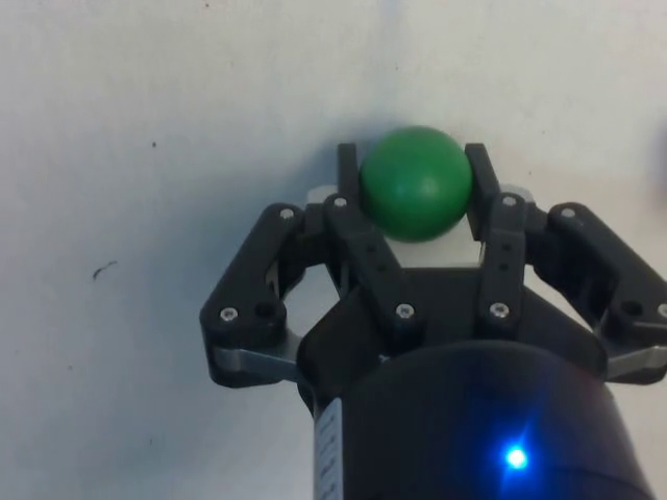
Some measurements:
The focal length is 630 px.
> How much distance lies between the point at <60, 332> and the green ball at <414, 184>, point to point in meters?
0.205 meters
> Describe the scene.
A black robotic gripper holds a green ball between its two fingers. Beneath it is a pale surface with a few small dark marks, and a blue light glows on the gripper's body.
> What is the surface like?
Plain, whitish, with small dark marks
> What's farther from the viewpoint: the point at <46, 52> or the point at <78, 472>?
the point at <78, 472>
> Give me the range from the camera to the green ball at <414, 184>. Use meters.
0.203 meters
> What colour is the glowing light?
The glowing light is blue.
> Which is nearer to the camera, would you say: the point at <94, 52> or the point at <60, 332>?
the point at <94, 52>
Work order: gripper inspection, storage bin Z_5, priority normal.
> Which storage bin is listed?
Bin Z_5
